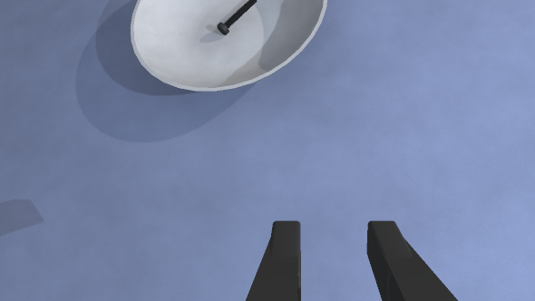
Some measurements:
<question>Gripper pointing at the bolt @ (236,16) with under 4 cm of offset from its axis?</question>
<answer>no</answer>
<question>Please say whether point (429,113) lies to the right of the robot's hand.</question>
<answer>yes</answer>
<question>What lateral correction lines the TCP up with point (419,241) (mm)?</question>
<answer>right 67 mm</answer>
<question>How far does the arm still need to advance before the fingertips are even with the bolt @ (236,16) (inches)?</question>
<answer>about 9.8 in</answer>
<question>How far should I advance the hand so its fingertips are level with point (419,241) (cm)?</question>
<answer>about 11.9 cm</answer>
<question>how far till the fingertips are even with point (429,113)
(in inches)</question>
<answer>about 6.9 in</answer>
